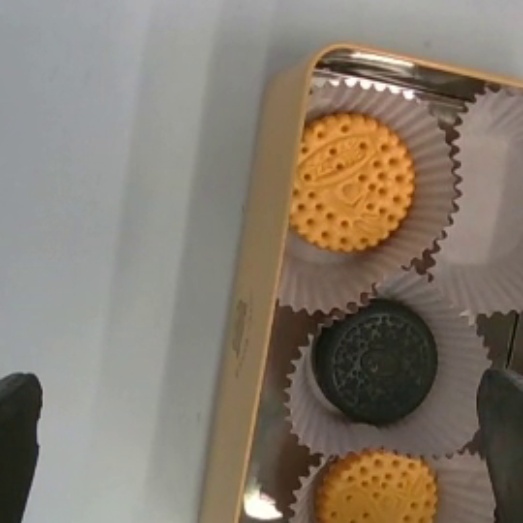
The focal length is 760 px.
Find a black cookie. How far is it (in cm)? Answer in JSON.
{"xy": [374, 361], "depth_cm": 27.4}
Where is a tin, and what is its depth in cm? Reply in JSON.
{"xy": [237, 411], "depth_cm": 25.5}
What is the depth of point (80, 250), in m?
0.26
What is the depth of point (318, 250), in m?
0.27
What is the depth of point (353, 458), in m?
0.28
